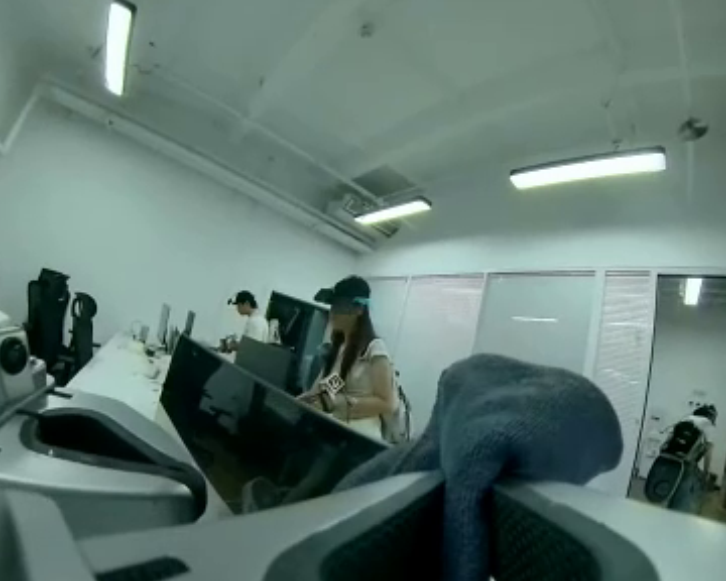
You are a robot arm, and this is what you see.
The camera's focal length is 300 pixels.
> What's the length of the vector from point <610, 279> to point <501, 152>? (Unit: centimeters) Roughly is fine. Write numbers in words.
One hundred eighty-five centimetres
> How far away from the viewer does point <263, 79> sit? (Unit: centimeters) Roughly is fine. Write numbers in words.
Two hundred ninety-three centimetres
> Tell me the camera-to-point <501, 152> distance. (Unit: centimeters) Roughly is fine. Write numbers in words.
Three hundred centimetres
